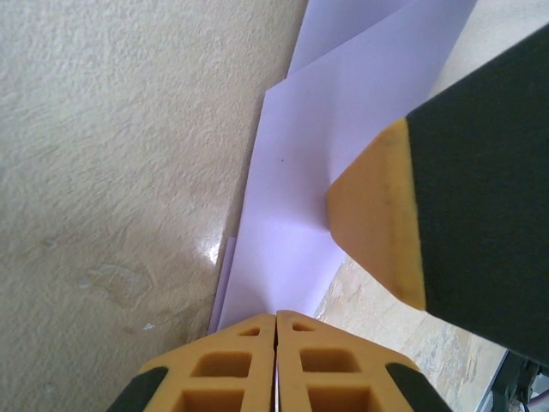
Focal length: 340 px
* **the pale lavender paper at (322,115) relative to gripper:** right: 14 mm, up: 52 mm, forward: 32 mm
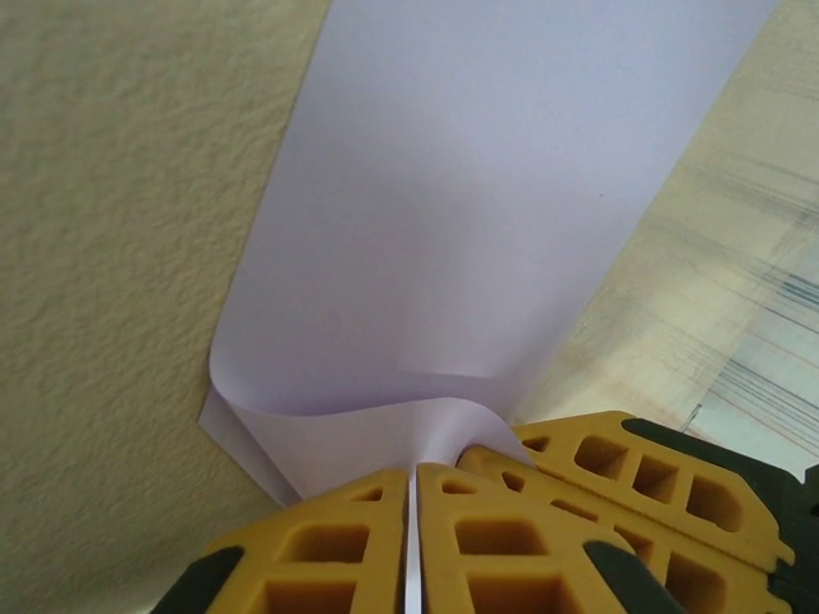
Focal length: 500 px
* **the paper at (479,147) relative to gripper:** right: 10 mm, up: 61 mm, forward: 4 mm
